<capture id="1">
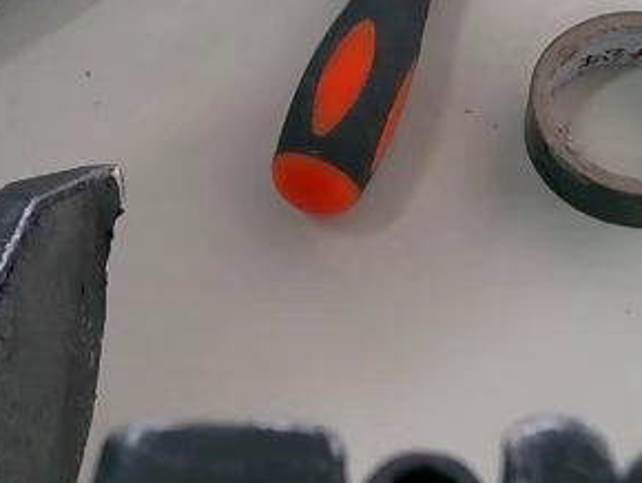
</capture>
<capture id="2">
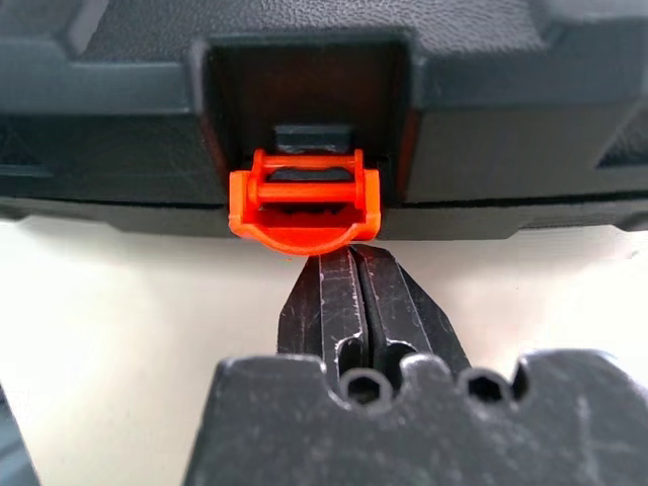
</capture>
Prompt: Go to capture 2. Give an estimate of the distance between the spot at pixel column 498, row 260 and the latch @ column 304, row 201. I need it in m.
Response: about 0.071m

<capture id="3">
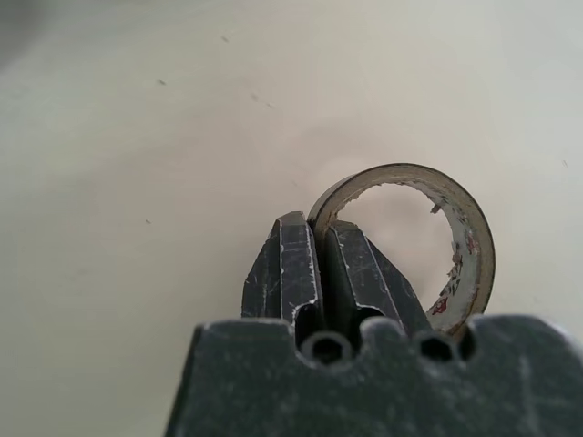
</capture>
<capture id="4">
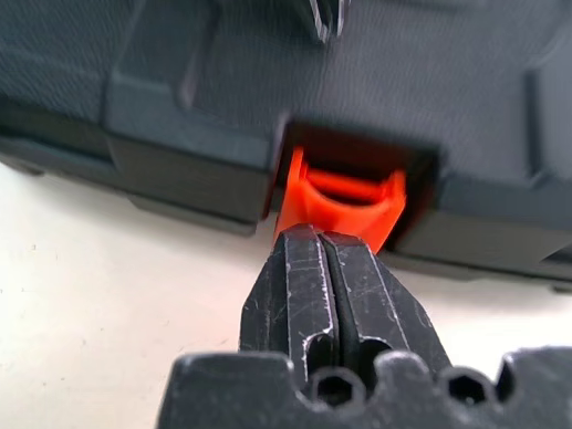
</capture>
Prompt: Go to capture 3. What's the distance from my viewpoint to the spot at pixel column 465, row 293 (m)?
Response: about 0.100m

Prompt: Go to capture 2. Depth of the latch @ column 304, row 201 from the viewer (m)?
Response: about 0.075m

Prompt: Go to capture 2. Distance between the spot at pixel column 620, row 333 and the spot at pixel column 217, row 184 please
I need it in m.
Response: about 0.114m

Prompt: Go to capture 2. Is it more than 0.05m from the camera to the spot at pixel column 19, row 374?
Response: yes

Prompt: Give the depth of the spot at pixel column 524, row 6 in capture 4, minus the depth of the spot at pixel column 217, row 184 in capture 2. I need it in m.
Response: 0.042m

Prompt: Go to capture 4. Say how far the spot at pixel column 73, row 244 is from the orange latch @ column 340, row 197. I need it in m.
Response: about 0.094m

